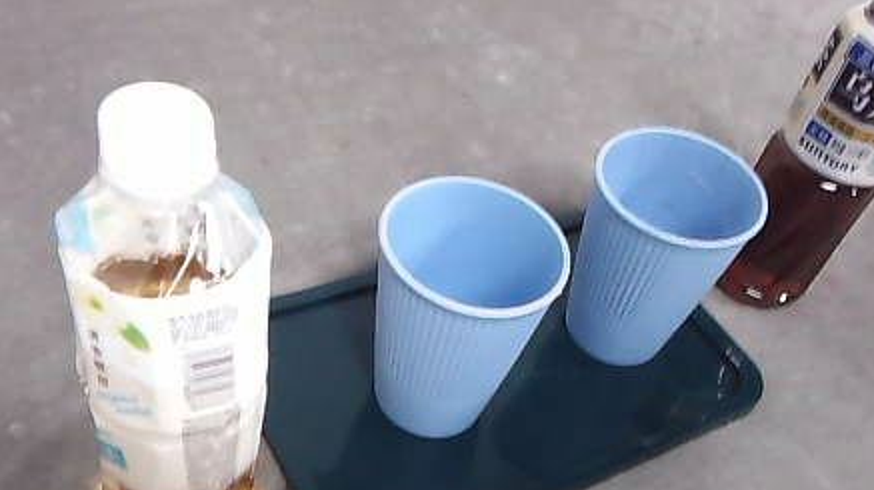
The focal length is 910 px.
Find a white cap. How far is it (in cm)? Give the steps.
Location: (159, 153)
Edge pixels: (99, 141), (215, 141)
Apparent size = 215 - 99 = 116 px
Physical size ≈ 3.1 cm
Distance = focal length × physical size / apparent size = 910 × 3.1 / 116 = 24.3 cm
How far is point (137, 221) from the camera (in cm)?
26.5
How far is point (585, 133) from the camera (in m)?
0.631
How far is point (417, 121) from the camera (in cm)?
60.6
